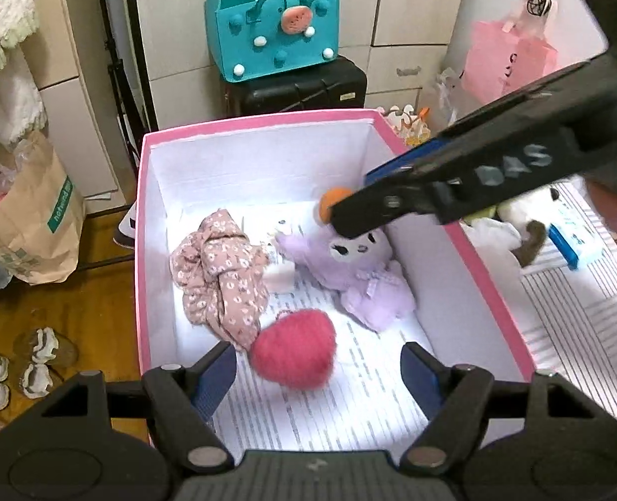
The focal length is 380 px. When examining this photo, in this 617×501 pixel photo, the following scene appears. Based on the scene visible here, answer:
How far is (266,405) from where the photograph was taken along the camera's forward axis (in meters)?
0.249

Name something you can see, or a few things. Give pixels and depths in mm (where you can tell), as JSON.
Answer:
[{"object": "floral pink cloth", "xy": [221, 278], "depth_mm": 252}, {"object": "orange ball", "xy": [327, 202]}, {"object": "pink box", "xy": [140, 253], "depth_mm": 200}, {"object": "black suitcase", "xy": [306, 91], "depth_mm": 814}, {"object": "black-and-white plush", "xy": [528, 224], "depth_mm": 325}, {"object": "blue packet", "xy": [576, 246], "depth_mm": 349}]

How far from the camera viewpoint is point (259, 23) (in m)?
0.674

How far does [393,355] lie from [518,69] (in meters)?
0.954

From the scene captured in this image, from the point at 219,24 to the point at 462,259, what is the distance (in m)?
0.673

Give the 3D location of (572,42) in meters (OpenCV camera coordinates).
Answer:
(0.681, -0.550, 0.671)

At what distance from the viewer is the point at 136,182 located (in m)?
1.270

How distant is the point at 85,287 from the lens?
1007 millimetres

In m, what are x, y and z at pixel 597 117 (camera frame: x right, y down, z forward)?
(0.071, -0.034, 0.067)

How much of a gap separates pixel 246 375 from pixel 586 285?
37.8 centimetres

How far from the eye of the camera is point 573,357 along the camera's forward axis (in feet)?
0.936

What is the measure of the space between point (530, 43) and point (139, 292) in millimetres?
1065

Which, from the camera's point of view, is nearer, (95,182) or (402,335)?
(402,335)

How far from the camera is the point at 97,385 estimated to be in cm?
7.8

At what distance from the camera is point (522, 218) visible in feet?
1.097

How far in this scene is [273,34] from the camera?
2.327 feet

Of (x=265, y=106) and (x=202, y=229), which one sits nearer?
(x=202, y=229)

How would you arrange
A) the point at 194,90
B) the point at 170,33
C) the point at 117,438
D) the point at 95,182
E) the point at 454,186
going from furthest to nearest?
the point at 95,182 > the point at 194,90 > the point at 170,33 > the point at 454,186 > the point at 117,438
